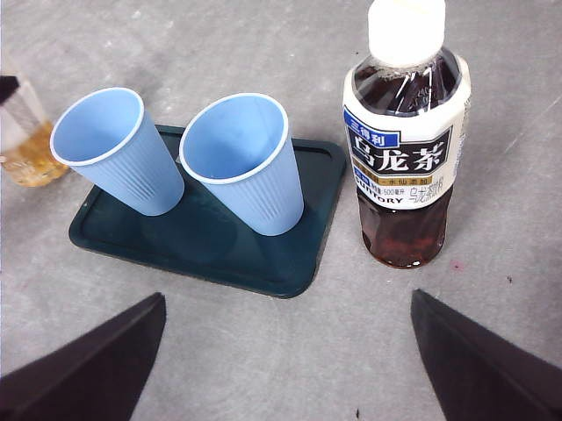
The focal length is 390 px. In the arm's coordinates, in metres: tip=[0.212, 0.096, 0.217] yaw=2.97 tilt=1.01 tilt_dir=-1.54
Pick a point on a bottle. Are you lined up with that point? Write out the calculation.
Bottle: at (407, 96)
Going straight down, the gripper lands at: (371, 406)
Error right in the image ≈ 0.050 m
Error up in the image ≈ 0.097 m
Image right, in the arm's axes = (cos(yaw), sin(yaw)) = (cos(2.97), sin(2.97)) = (-0.985, 0.171)
Image up, in the arm's axes = (-sin(yaw), cos(yaw)) = (-0.171, -0.985)
Move = error right · image right + error up · image up = 0.050 · (-0.985, 0.171) + 0.097 · (-0.171, -0.985) = (-0.066, -0.087) m
New position = tip + move = (0.212, 0.096) + (-0.066, -0.087) = (0.146, 0.009) m
Length of the move = √((-0.066)² + (-0.087)²) = 0.109 m
Lined up (within 0.02 m)? 0.109 ≥ 0.02, so no
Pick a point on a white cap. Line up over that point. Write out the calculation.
White cap: at (407, 28)
Going straight down, the gripper lands at: (371, 406)
Error right in the image ≈ 0.053 m
Error up in the image ≈ 0.107 m
Image right, in the arm's axes = (cos(yaw), sin(yaw)) = (cos(2.97), sin(2.97)) = (-0.985, 0.171)
Image up, in the arm's axes = (-sin(yaw), cos(yaw)) = (-0.171, -0.985)
Move = error right · image right + error up · image up = 0.053 · (-0.985, 0.171) + 0.107 · (-0.171, -0.985) = (-0.071, -0.096) m
New position = tip + move = (0.212, 0.096) + (-0.071, -0.096) = (0.141, 0.000) m
Length of the move = √((-0.071)² + (-0.096)²) = 0.119 m
Lined up before the move (within 0.02 m)? 0.119 ≥ 0.02, so no
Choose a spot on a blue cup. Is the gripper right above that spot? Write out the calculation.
Blue cup: at (106, 138)
Going straight down, the gripper lands at: (371, 406)
Error right in the image ≈ -0.205 m
Error up in the image ≈ 0.218 m
Image right, in the arm's axes = (cos(yaw), sin(yaw)) = (cos(2.97), sin(2.97)) = (-0.985, 0.171)
Image up, in the arm's axes = (-sin(yaw), cos(yaw)) = (-0.171, -0.985)
Move = error right · image right + error up · image up = -0.205 · (-0.985, 0.171) + 0.218 · (-0.171, -0.985) = (0.165, -0.250) m
New position = tip + move = (0.212, 0.096) + (0.165, -0.250) = (0.377, -0.154) m
Length of the move = √(0.165² + (-0.250)²) = 0.300 m
Lined up (within 0.02 m)? 0.300 ≥ 0.02, so no
